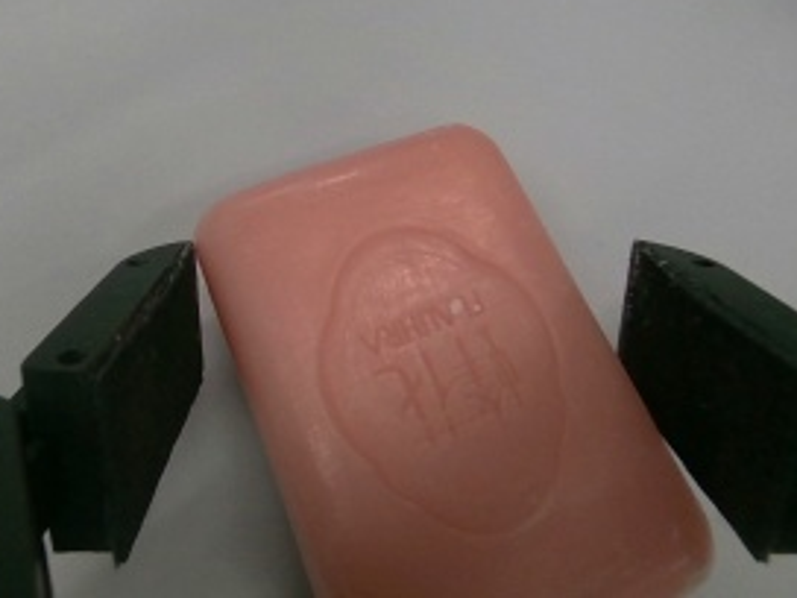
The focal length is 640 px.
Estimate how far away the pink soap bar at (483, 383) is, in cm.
9.0
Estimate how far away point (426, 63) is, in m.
0.143
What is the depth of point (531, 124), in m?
0.138
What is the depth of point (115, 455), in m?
0.069
